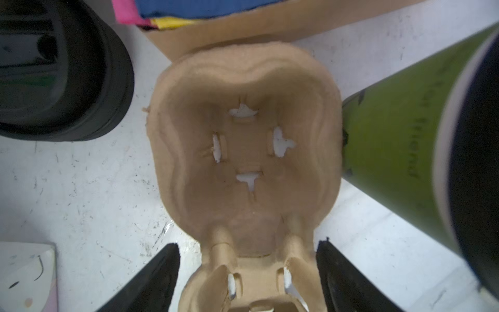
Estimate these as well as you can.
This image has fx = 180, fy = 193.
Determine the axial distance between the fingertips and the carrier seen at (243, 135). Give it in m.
About 0.061 meters
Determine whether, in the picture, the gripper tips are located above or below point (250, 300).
Above
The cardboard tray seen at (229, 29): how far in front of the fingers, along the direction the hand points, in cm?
About 4.6 centimeters
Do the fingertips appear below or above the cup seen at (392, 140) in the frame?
Below
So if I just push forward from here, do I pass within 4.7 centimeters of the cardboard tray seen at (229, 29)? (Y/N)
N
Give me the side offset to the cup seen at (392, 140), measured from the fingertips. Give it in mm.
53 millimeters right
